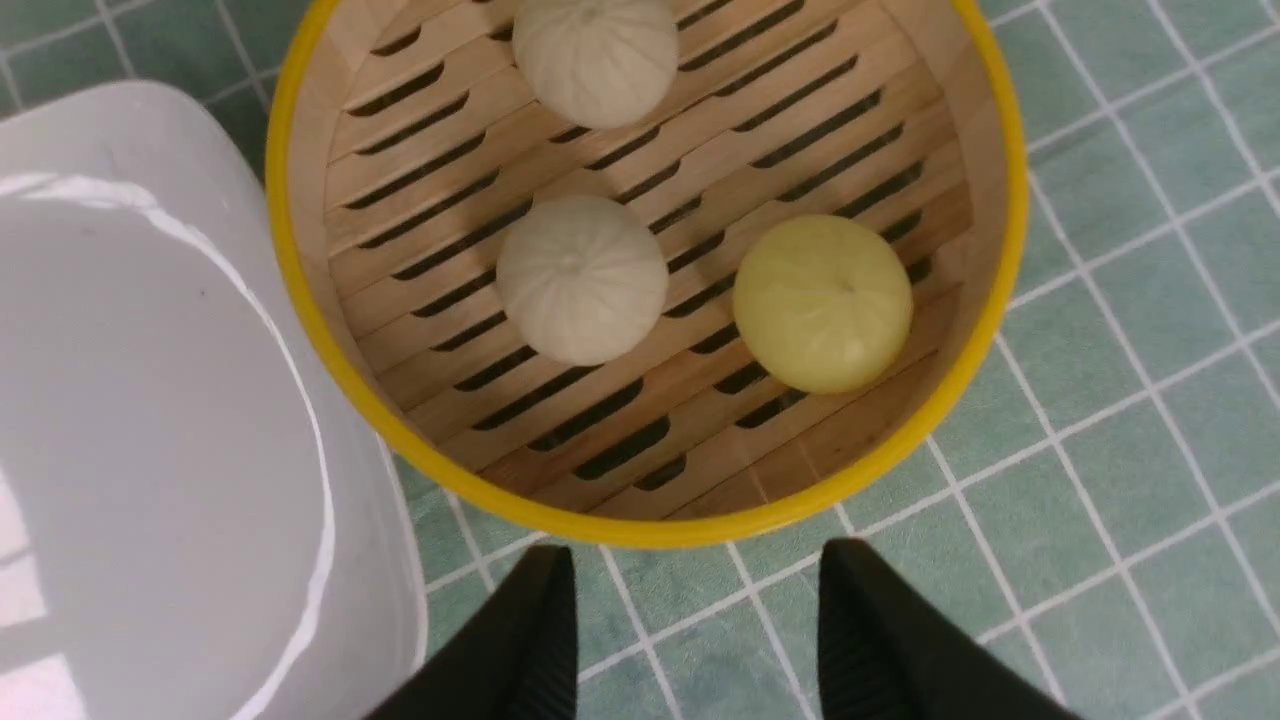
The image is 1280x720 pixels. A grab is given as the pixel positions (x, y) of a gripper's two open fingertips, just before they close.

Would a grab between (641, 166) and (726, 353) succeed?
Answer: No

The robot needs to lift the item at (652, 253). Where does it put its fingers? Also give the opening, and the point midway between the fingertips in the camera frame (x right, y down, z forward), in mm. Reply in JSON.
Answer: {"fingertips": [[468, 295], [697, 289]], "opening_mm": 74, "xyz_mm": [-24, -27, 292]}

